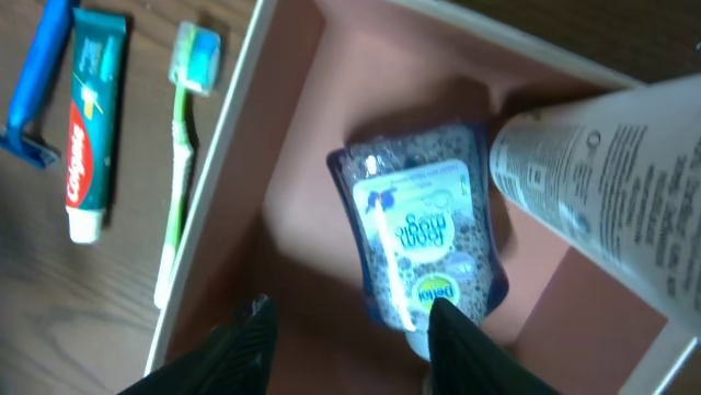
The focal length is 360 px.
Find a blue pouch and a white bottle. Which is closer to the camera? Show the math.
Blue pouch: at (422, 237), depth ≈ 17.5 cm
White bottle: at (613, 188), depth ≈ 8.6 cm
Comparison: 8.6 < 17.5
Answer: white bottle
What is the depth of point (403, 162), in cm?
17.1
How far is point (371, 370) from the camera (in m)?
0.248
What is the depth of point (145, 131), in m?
0.231
